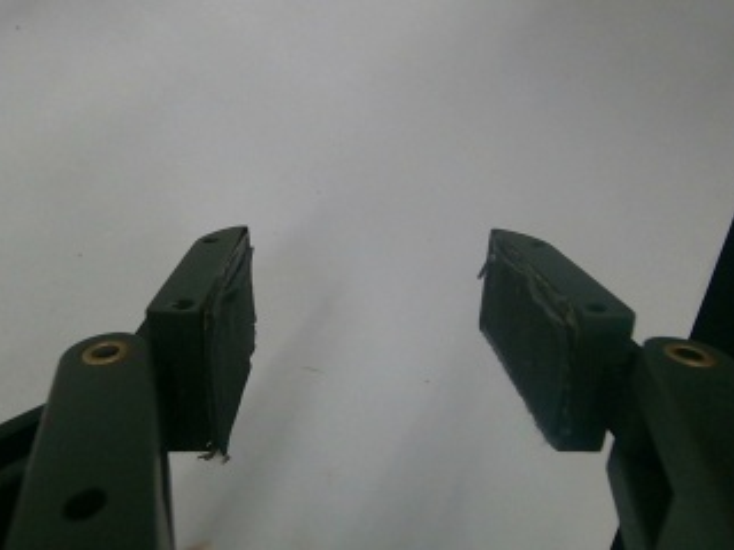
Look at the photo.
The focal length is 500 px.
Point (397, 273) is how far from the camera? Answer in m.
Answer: about 0.180 metres
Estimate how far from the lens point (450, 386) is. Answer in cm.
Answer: about 16.9 centimetres
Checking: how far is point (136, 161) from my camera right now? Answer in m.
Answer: about 0.170 metres
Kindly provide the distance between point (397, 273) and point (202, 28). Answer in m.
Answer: about 0.129 metres
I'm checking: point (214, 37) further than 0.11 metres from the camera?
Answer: yes
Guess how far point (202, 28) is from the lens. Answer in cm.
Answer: about 20.0 centimetres
